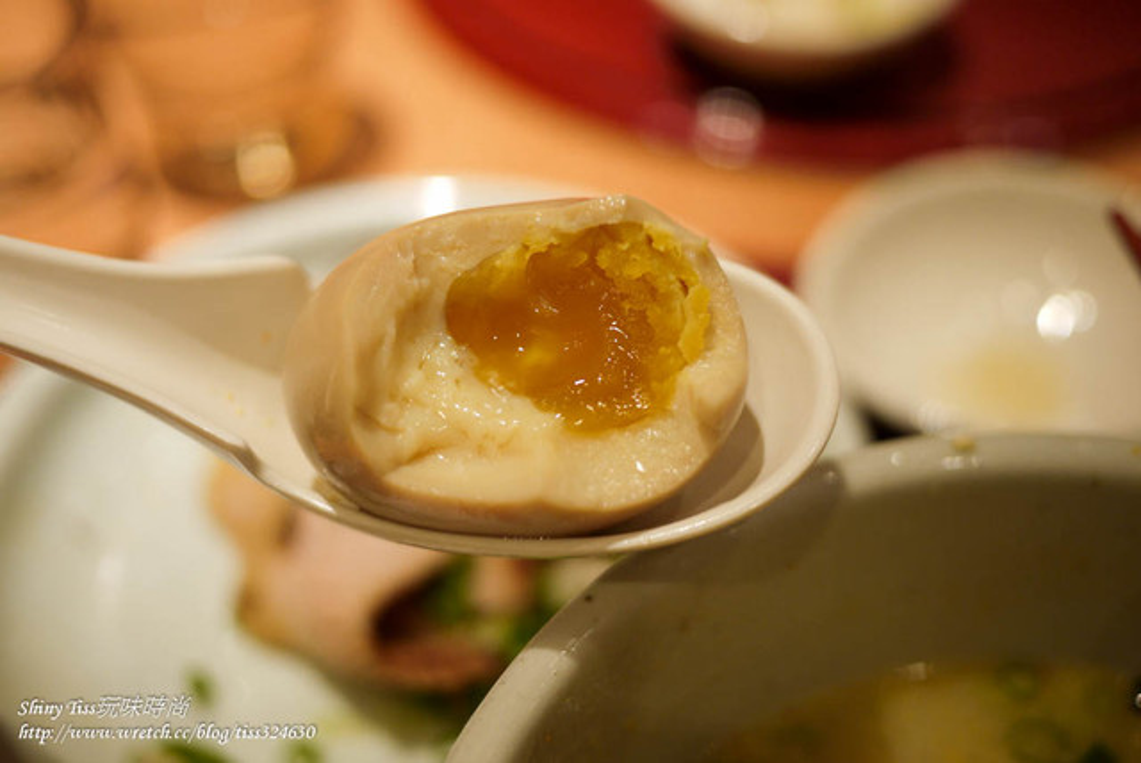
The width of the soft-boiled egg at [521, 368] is 3.6 centimeters.
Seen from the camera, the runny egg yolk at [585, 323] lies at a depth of 16.5 centimeters.
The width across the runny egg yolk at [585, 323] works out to 2.9 centimeters.
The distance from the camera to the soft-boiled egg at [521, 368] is 16.4 centimeters.
